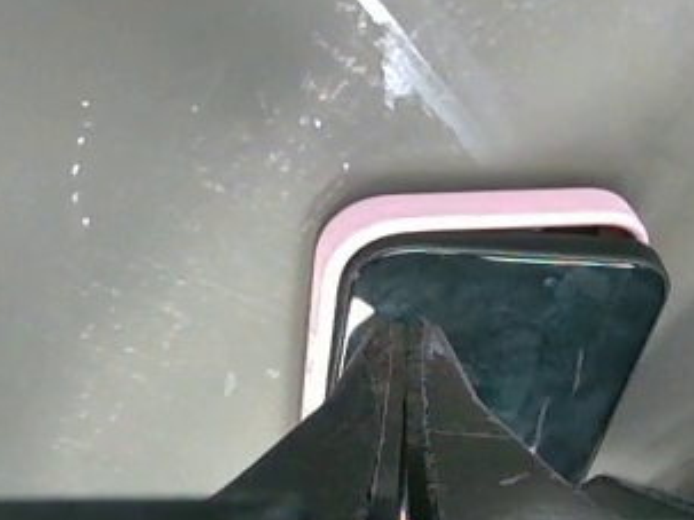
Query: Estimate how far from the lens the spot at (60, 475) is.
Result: About 222mm
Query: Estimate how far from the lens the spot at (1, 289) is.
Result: About 183mm
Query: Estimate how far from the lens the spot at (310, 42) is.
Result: About 163mm
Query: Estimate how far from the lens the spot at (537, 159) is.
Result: About 191mm
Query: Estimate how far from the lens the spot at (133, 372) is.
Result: About 206mm
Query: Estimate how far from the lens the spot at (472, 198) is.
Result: About 191mm
